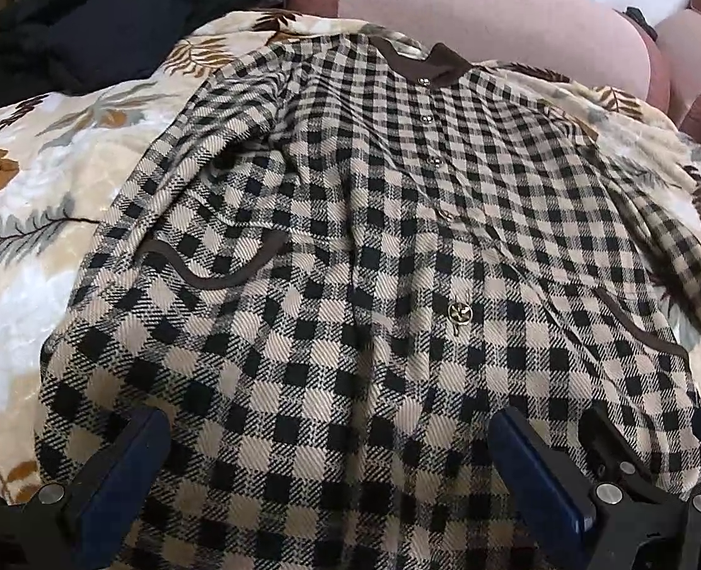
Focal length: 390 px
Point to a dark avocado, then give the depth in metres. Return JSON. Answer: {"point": null, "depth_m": null}
I want to know how far pixel [393, 63] is from pixel [510, 422]. [metres] Return JSON. Answer: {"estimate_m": 0.486}
